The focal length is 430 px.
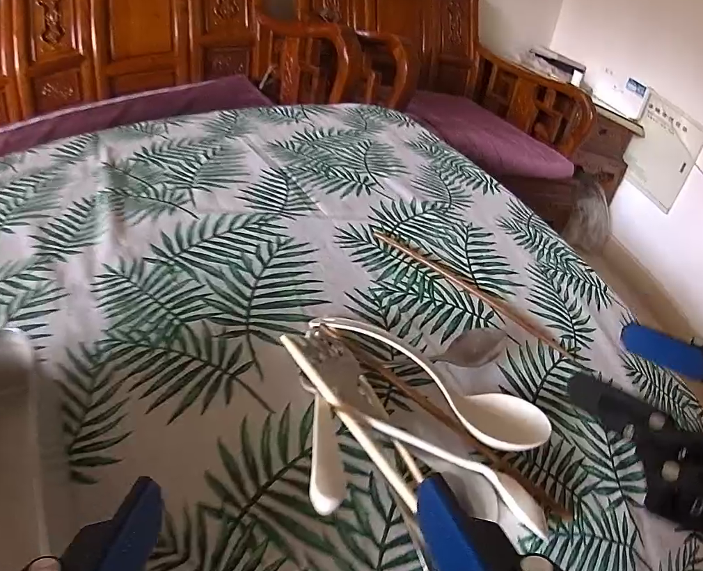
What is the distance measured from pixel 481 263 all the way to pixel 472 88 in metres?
1.340

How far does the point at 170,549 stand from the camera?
16.4cm

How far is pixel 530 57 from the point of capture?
1.563m

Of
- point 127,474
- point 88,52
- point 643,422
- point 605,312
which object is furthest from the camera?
point 88,52

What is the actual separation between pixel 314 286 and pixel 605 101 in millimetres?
1829

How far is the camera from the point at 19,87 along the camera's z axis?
822mm

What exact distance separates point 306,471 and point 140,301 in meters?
0.173

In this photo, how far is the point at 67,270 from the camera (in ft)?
0.967

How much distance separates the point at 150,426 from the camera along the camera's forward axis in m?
0.213

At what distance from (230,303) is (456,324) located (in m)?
0.174

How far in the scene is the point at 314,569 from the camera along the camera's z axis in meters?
0.174

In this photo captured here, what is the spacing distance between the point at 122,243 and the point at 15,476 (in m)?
0.217

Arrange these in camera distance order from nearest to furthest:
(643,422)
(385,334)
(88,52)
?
(643,422) < (385,334) < (88,52)

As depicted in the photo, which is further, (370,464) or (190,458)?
(370,464)

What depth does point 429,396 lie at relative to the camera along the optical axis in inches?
10.68

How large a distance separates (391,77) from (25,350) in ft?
2.940

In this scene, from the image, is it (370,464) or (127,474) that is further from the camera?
(370,464)

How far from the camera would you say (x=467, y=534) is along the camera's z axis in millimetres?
85

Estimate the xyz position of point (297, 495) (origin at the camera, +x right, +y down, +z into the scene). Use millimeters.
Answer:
(-27, 109, 202)

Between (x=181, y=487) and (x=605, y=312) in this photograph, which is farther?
(x=605, y=312)

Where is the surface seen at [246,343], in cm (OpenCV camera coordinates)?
(-6.9, 3.8, 27.4)

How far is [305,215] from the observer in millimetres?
405

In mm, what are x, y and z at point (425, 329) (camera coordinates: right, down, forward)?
(56, 32, 319)
